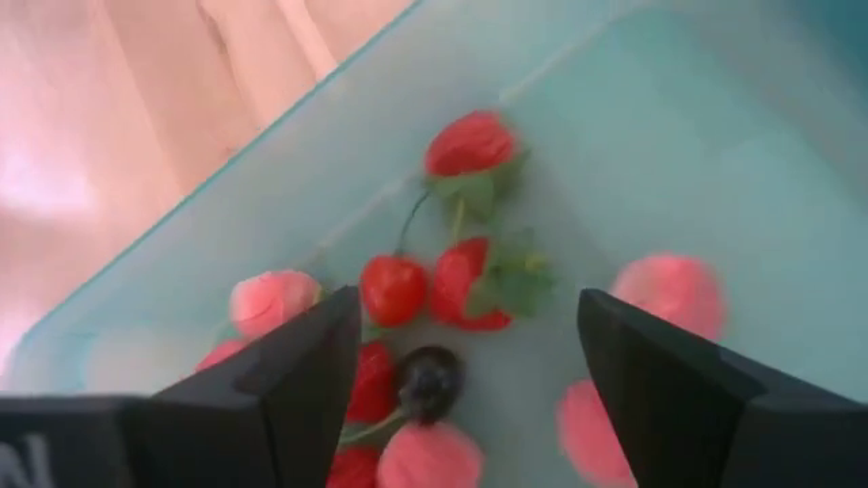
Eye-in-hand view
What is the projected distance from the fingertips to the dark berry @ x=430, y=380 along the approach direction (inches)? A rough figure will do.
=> 1 inch
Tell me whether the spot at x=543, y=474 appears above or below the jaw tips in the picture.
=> below
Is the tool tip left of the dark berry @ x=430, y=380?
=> no
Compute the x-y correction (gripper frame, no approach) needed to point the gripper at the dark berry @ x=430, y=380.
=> left: 1.2 cm and down: 3.7 cm
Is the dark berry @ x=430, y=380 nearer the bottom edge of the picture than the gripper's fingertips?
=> yes
